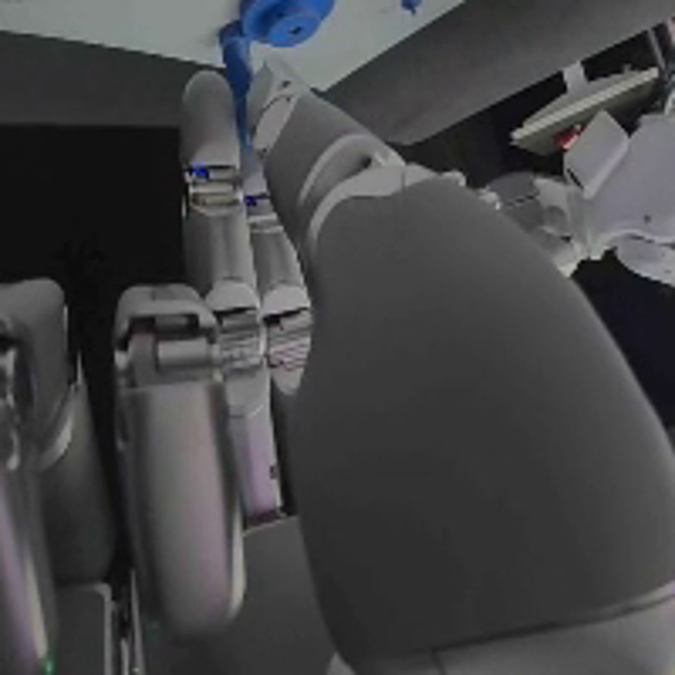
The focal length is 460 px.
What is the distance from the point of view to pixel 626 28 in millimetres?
499

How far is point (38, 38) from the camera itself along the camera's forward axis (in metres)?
0.186

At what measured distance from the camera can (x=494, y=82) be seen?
1.885ft

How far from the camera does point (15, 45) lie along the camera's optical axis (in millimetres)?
180

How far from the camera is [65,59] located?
0.700ft

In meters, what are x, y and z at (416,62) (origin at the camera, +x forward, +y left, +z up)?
(0.430, -0.083, 0.229)

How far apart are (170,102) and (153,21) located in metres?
0.110

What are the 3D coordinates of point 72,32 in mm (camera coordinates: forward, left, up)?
(194, 144, 124)

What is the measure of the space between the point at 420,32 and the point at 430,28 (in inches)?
0.47

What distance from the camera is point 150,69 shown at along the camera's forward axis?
26.4cm

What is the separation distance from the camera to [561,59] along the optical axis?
1.844ft

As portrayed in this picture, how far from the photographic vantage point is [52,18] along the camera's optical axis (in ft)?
0.579

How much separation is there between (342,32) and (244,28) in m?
0.100

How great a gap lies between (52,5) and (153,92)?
0.420 ft

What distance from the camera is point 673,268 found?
29.1 centimetres

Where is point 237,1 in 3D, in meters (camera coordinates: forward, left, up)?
(0.227, 0.060, 0.153)

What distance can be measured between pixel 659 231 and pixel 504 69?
35.7cm
